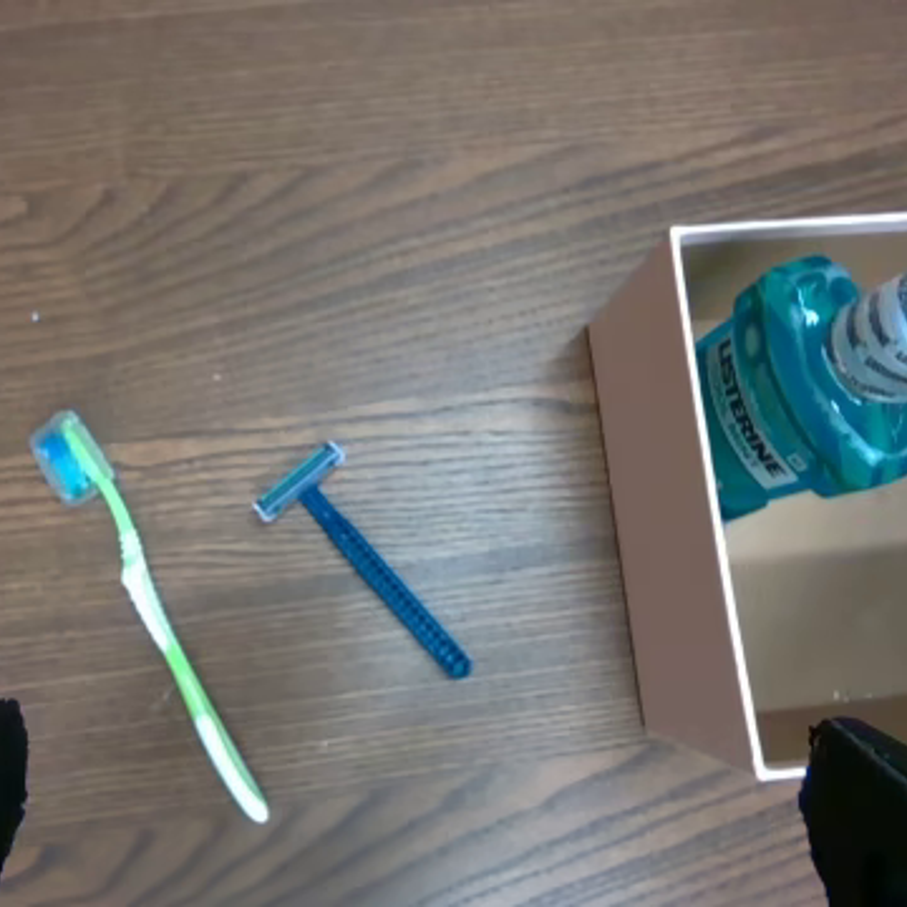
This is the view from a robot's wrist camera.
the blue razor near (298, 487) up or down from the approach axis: down
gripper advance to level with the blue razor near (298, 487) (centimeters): 23.2
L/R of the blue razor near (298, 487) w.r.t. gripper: left
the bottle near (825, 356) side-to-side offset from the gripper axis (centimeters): 12.3 to the right
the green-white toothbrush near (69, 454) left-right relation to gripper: left
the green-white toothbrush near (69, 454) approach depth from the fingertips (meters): 0.241
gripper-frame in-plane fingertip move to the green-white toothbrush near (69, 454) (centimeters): 14.5 to the left, 8.1 down
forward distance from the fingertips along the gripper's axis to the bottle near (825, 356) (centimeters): 15.9
